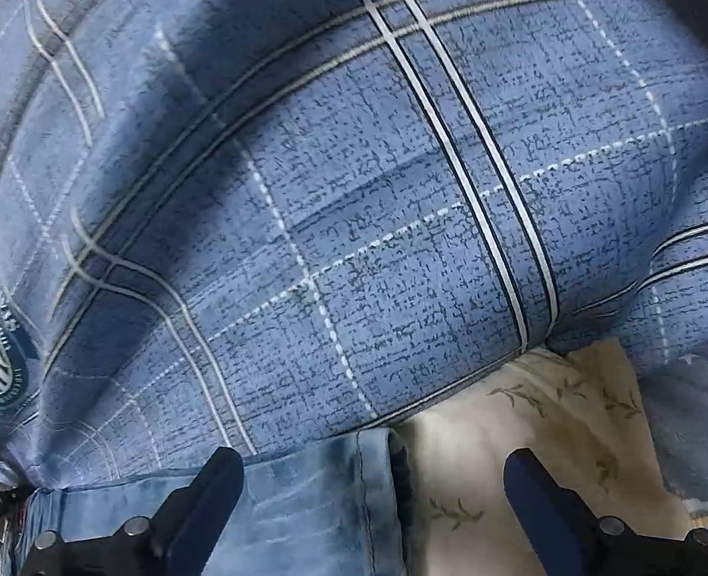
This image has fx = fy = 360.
Q1. I want to know how far the cream leaf-print cloth at (467, 561) is from the camera. Use a full sentence.
A1. The range from the camera to the cream leaf-print cloth at (467, 561) is 9.9cm.

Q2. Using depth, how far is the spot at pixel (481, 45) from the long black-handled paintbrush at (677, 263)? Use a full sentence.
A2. This photo doesn't show any long black-handled paintbrush.

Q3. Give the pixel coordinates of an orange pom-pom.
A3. I can't answer that: there isn't an orange pom-pom in the photo.

Q4. From this vantage point, how far off is the jeans at (305, 569)? Use a full sentence.
A4. From the viewpoint of this photo, the jeans at (305, 569) are 11.9cm away.

